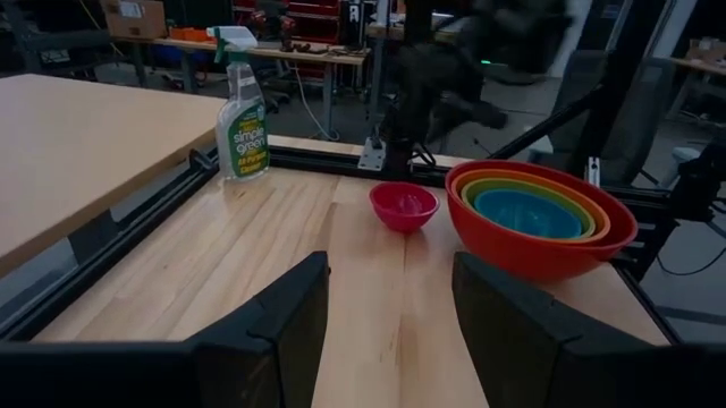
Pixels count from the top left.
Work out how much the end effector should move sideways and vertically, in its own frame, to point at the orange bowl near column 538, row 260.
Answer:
You'd move 20.1 cm to the right and 16.0 cm down.
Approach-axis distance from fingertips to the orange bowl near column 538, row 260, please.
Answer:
30.6 cm from the fingertips.
